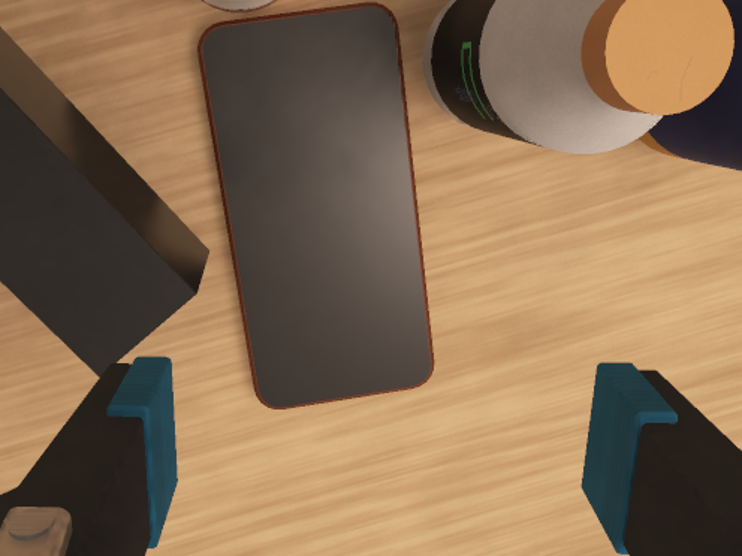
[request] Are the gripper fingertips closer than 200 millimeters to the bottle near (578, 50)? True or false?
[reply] True
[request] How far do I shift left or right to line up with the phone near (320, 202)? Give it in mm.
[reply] For the phone near (320, 202): 11 millimeters to the left.
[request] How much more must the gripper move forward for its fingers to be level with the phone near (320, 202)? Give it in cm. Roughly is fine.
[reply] 17 centimeters or so.
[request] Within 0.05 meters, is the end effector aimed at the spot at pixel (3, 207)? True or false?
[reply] False
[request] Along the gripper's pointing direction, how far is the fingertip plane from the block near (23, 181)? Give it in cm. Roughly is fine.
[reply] That'd be 12 centimeters.
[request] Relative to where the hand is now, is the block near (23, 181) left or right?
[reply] Should be left.
